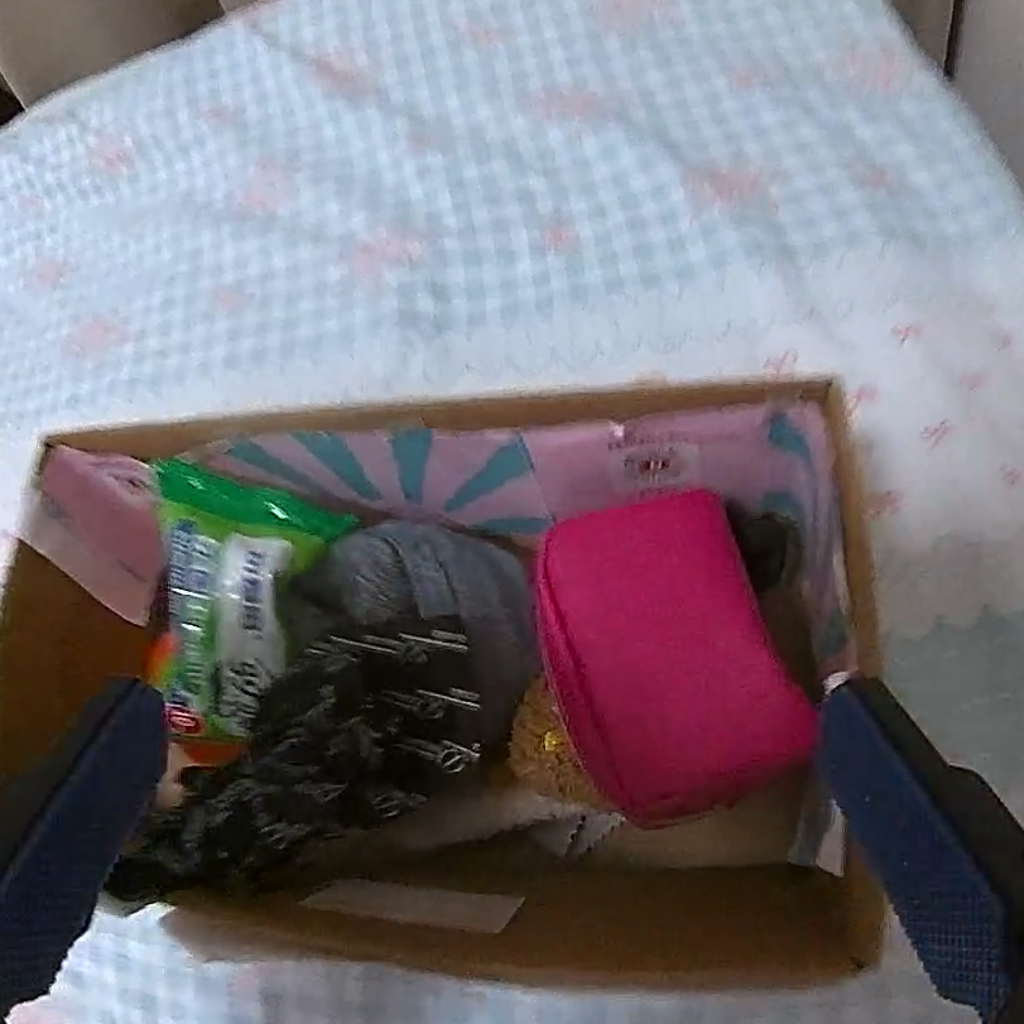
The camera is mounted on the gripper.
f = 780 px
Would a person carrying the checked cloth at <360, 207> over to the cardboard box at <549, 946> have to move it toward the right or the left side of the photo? Right
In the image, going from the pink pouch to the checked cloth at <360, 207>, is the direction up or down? Up
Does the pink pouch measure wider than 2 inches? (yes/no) Yes
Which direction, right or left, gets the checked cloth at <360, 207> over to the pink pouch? Right
